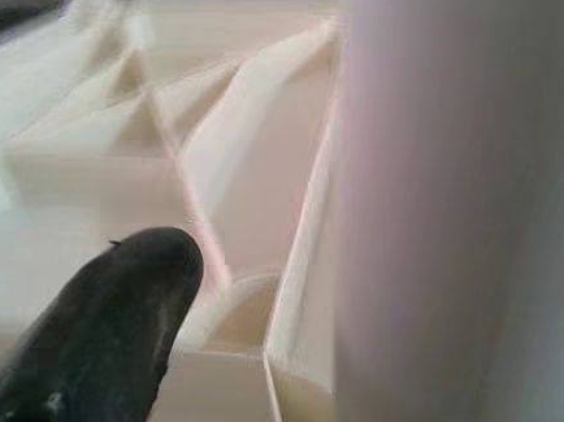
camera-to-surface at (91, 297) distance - 6.9 cm
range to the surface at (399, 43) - 4.0 cm
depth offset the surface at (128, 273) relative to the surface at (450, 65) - 3.7 cm
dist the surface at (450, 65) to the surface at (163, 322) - 5.7 cm
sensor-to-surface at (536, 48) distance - 3.6 cm
